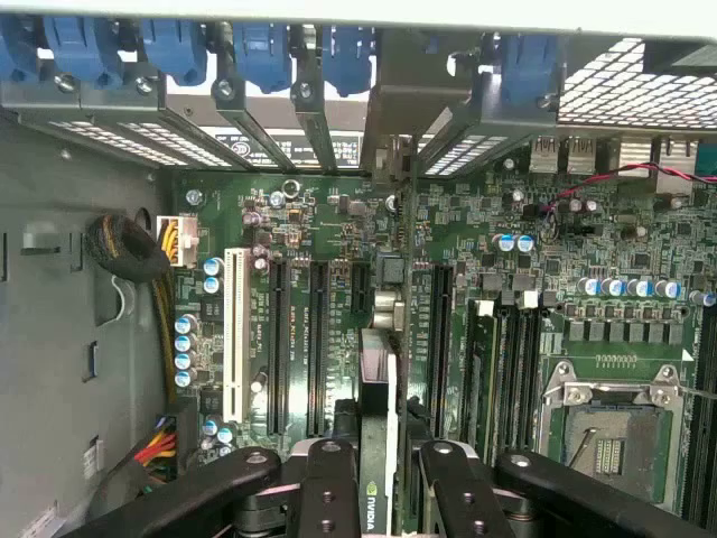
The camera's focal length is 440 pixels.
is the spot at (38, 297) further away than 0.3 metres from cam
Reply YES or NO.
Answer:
NO.
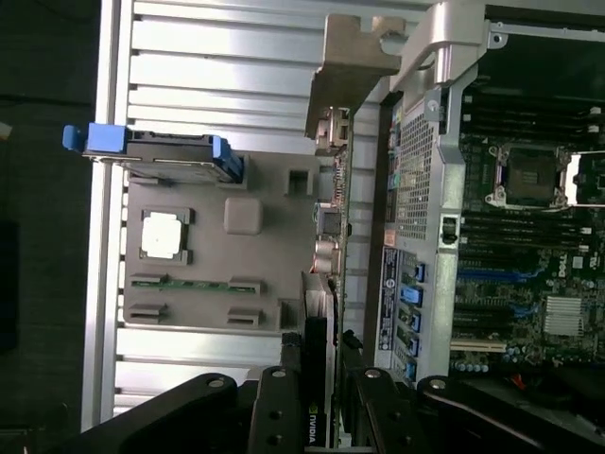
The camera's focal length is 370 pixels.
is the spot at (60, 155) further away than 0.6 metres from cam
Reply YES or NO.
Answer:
YES.
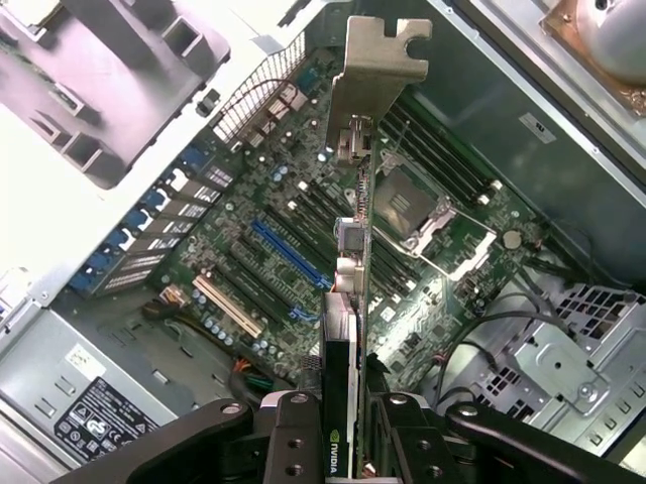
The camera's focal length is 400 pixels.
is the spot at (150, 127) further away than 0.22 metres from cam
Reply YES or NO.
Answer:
YES.
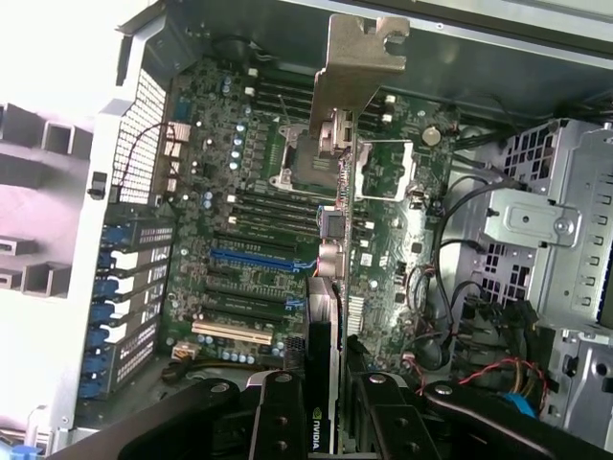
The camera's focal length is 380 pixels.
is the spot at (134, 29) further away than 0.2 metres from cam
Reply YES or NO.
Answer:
YES.
